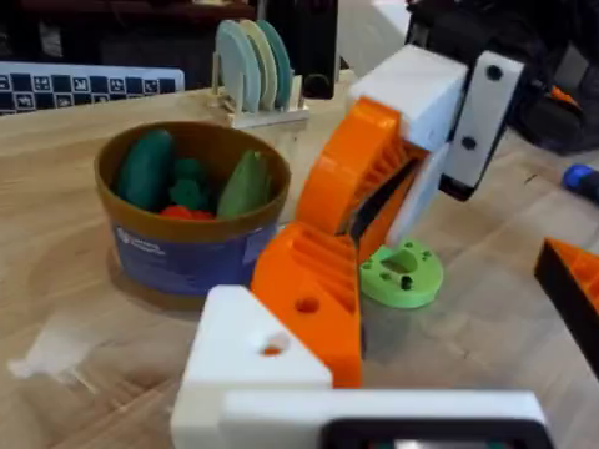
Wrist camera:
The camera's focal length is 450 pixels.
Which one is more in the foreground, the bucket at 191,243 or the disc at 401,275?
A. the disc
B. the bucket
B. the bucket
What's the range from the camera to pixel 33,316?
A. 13.0in
B. 6.7in
C. 25.1in
A. 13.0in
Pixel 568,170 — depth?
A. 52.8in
B. 24.9in
B. 24.9in
Along the viewing direction, how far away is pixel 81,301?
A. 30.8in
B. 20.5in
C. 13.6in
C. 13.6in
From the camera's point of view, which is nearer: pixel 444,346 or pixel 38,132?
A. pixel 38,132
B. pixel 444,346
B. pixel 444,346
From the bucket at 191,243, how far is the disc at 401,275?
A. 4.5in
B. 7.4in
B. 7.4in
Range to pixel 512,357?
A. 14.4in
B. 10.0in
C. 7.0in
A. 14.4in
How far back from the lens is pixel 99,261?
A. 9.0in
B. 15.0in
B. 15.0in
